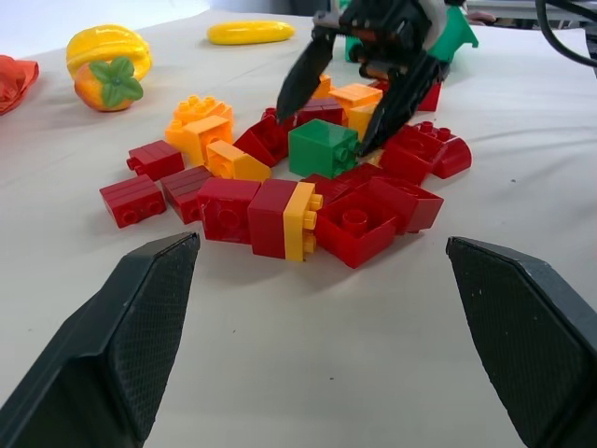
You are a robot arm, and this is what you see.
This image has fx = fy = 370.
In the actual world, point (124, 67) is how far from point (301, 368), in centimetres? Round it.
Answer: 35 centimetres
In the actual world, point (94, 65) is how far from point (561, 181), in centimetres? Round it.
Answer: 41 centimetres
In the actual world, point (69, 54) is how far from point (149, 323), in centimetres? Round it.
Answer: 44 centimetres
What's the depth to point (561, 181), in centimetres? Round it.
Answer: 26 centimetres
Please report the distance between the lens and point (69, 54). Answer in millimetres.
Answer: 390 millimetres
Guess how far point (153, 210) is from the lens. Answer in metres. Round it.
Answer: 0.23 metres
